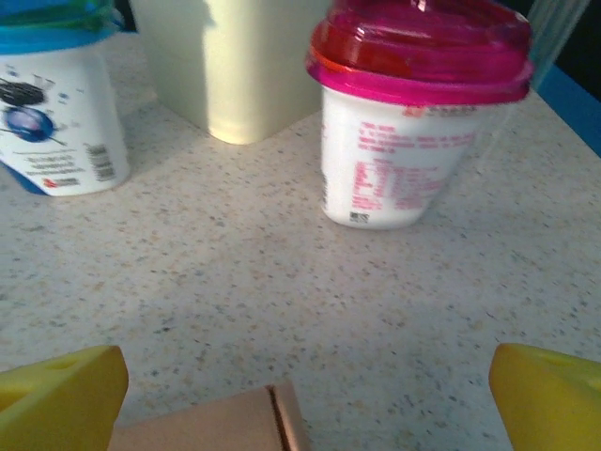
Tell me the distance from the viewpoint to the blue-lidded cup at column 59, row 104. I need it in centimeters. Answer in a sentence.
From the viewpoint of this photo, the blue-lidded cup at column 59, row 104 is 17.6 centimeters away.
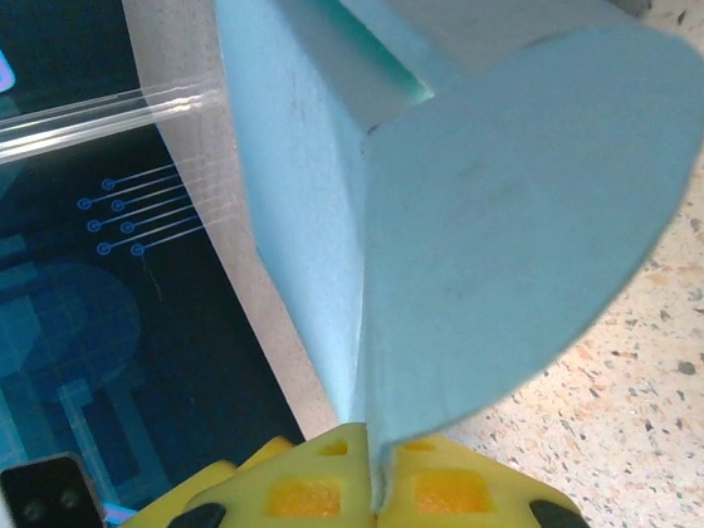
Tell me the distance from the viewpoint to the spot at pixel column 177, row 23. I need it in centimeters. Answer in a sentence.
From the viewpoint of this photo, the spot at pixel column 177, row 23 is 37.3 centimeters away.
